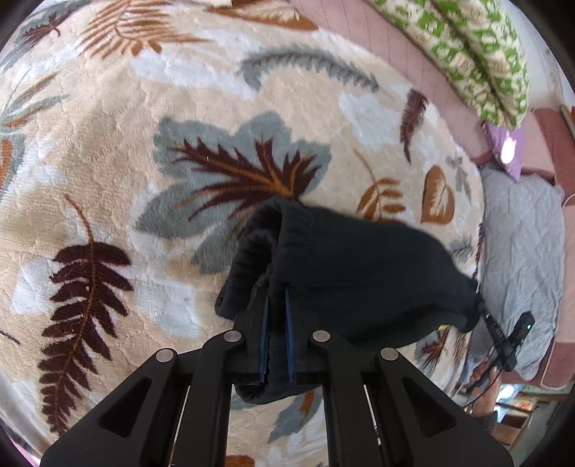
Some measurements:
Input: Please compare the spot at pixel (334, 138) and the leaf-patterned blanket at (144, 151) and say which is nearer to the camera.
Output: The leaf-patterned blanket at (144, 151)
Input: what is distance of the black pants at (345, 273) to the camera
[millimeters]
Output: 168 millimeters
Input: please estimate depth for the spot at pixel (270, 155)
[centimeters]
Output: 16.8 centimeters
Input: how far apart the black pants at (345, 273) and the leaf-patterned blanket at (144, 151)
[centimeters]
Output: 17.6 centimeters
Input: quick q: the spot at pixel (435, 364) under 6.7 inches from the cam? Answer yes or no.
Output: No
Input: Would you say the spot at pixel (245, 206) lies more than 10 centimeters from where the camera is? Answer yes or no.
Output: Yes
